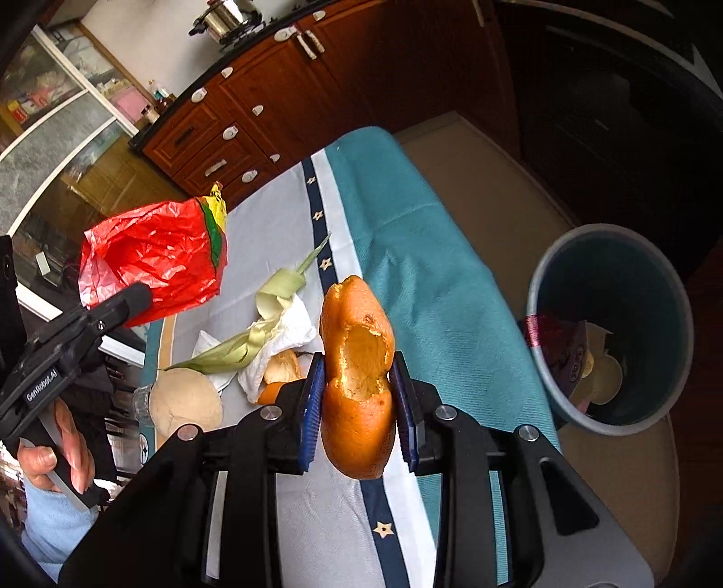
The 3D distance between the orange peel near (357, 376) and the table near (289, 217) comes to 34 centimeters.
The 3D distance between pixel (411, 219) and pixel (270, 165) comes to 104 centimeters.
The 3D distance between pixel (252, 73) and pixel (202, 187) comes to 58 centimeters.
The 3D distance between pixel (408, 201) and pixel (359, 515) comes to 31 centimeters.
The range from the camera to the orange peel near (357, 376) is 10 centimeters.
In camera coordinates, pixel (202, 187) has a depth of 109 centimeters.
